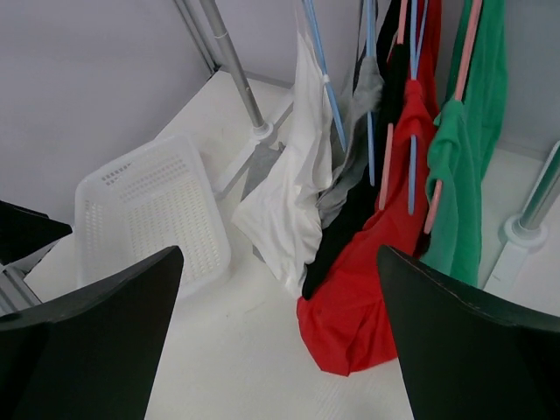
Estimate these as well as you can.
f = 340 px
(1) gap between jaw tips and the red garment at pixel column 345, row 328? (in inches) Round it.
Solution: about 15 inches
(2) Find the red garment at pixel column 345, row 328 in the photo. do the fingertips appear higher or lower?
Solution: higher
